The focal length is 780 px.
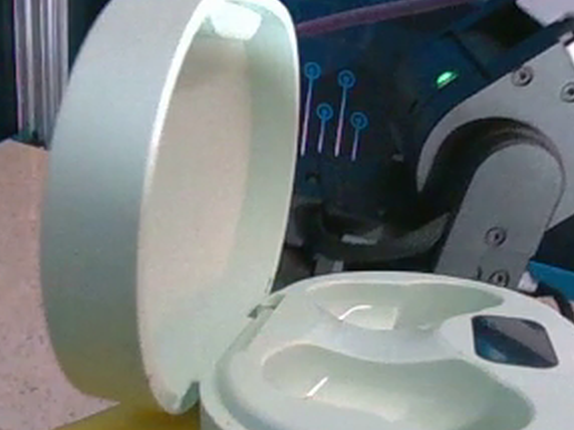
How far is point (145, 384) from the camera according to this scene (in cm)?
7.7

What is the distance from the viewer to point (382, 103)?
0.746 meters

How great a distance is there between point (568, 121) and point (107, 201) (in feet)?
0.649

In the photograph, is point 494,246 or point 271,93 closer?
point 271,93

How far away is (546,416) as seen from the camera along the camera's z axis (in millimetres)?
70

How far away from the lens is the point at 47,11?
0.847 meters

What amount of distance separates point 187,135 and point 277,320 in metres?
0.026

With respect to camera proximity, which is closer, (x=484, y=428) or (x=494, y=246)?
(x=484, y=428)

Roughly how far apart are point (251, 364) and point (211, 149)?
35 mm

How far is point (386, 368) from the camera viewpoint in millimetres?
80

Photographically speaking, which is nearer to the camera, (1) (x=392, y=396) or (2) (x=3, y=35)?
(1) (x=392, y=396)

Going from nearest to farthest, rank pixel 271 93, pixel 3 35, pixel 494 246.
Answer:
pixel 271 93
pixel 494 246
pixel 3 35

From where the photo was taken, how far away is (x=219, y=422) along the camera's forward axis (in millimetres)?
74

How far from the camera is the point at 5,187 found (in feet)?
2.538

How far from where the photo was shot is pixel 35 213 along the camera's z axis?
73.7 cm

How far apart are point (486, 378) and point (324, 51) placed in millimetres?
697

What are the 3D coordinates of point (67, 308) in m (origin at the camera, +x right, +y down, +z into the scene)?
(-0.019, 0.008, 0.074)

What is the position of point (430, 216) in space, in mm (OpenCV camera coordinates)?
(46, 0, 250)

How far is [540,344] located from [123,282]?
45mm

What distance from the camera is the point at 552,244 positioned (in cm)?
72.5

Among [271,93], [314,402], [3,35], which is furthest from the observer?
[3,35]

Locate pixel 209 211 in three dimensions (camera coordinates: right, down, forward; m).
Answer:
(-0.010, -0.001, 0.107)
